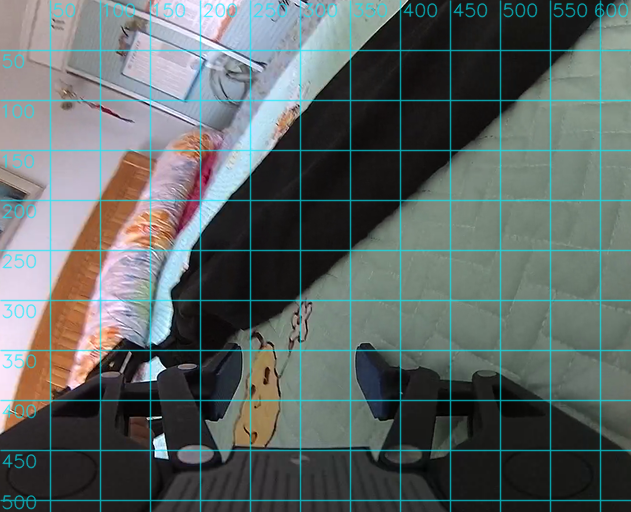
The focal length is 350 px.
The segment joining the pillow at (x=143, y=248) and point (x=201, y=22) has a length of 1.82 meters.
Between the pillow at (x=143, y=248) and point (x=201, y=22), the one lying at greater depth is point (x=201, y=22).
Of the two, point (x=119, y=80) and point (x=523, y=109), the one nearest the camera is point (x=523, y=109).
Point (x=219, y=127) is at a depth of 2.70 meters.
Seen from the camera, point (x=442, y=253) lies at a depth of 0.15 meters.
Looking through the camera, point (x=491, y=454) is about 0.05 meters away.
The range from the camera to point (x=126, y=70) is 2.22 meters.
